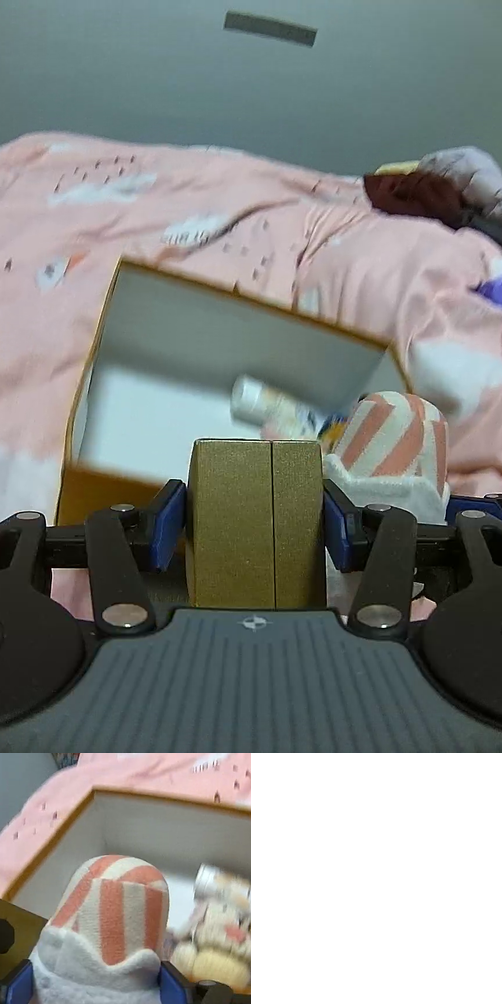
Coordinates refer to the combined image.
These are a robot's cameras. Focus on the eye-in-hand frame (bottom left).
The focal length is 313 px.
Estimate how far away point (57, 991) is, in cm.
11.8
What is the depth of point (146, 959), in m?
0.123
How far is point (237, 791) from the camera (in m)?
0.451
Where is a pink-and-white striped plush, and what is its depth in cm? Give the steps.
Position in the image: (107, 946)
Edges: (35, 947), (160, 954)
Apparent size = sqrt((160 - 35)^2 + (954 - 947)^2) = 125 px
Physical size ≈ 5.3 cm
Distance = focal length * physical size / apparent size = 313 * 5.3 / 125 = 13.3 cm
